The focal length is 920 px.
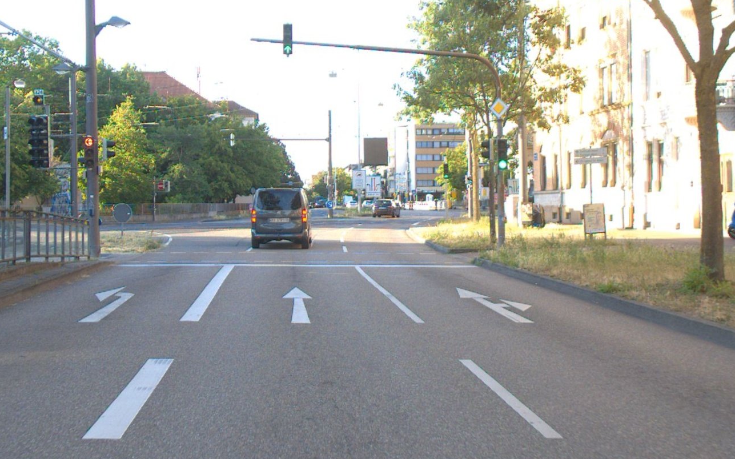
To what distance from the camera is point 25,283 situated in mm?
15276

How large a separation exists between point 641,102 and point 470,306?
2779 cm

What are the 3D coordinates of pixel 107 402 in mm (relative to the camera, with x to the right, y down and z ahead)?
(-1994, 1262, 7005)

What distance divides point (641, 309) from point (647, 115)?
88.5ft

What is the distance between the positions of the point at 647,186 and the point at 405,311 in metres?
28.2

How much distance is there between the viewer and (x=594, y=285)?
15.8 m

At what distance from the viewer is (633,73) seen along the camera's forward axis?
131 ft

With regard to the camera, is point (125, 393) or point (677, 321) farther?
point (677, 321)

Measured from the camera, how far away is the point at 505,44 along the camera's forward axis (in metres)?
27.2

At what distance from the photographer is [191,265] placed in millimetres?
22048

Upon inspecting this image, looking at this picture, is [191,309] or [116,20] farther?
[116,20]

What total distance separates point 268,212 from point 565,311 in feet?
53.2

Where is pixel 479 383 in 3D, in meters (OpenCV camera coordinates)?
(0.95, 1.26, 8.04)

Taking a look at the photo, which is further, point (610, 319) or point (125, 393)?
point (610, 319)

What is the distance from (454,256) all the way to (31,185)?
162 ft

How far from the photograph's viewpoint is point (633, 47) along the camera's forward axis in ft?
131

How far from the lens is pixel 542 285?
17.8 m

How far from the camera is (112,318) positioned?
12.1 meters

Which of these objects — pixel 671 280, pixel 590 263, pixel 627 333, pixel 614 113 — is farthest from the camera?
pixel 614 113

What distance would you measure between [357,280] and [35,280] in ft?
20.4

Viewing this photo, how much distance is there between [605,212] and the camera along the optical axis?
43154 mm

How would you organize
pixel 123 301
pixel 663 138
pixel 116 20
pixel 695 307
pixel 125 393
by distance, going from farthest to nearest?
pixel 663 138 → pixel 116 20 → pixel 123 301 → pixel 695 307 → pixel 125 393

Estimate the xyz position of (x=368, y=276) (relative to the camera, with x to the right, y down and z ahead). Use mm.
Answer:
(-1, 932, 19498)
